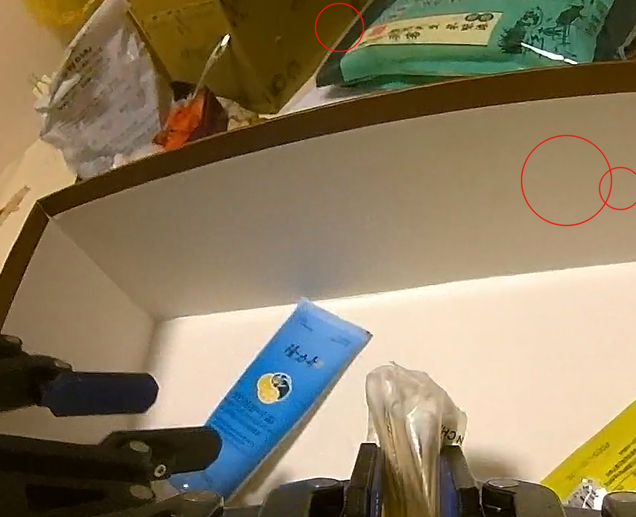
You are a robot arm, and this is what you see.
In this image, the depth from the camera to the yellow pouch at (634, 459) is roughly 17.6 cm.
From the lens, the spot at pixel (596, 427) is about 20.2 cm away.
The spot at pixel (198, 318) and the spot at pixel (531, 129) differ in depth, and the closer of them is the spot at pixel (531, 129).
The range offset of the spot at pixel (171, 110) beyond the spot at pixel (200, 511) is 95.1 cm.
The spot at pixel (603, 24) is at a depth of 30.5 cm.
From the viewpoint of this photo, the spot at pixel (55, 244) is 26.9 cm away.
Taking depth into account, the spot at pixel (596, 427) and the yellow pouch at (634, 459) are 2.7 cm apart.
